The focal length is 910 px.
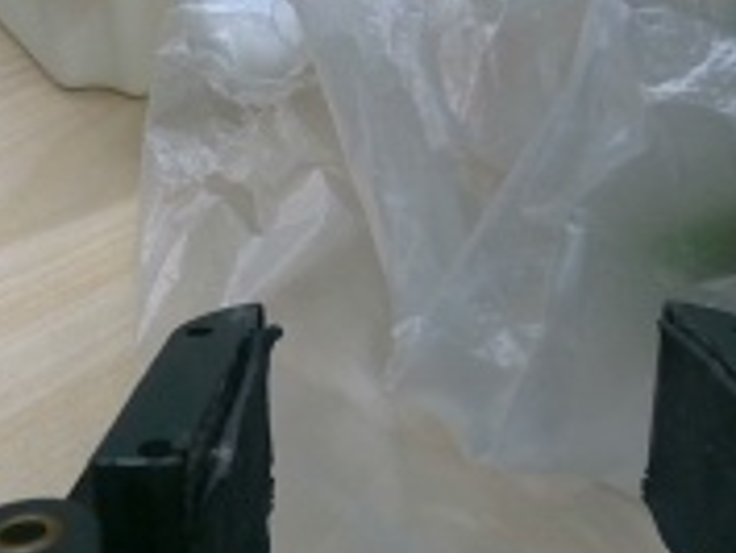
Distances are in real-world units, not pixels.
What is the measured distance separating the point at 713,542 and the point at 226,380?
50mm

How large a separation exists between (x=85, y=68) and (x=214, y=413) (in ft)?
0.662

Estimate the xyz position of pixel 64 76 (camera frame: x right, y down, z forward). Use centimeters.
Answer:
(-8.7, -5.7, 26.3)

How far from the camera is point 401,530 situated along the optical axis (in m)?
0.182

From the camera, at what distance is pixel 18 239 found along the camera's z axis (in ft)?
0.761

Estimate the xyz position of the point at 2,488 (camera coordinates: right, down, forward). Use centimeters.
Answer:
(-7.5, 4.3, 18.5)

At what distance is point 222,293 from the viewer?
0.205 metres

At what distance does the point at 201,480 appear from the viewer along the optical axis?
7.6 cm

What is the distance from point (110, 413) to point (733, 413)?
0.149 metres

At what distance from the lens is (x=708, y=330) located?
0.300 feet

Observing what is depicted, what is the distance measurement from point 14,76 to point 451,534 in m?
0.191

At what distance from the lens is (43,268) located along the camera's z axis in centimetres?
22.5

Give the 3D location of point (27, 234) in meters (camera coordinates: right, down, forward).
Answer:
(-0.087, -0.010, 0.233)

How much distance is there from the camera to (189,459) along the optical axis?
2.91 inches

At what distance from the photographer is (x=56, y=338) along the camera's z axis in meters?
0.211

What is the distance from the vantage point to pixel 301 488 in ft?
0.609
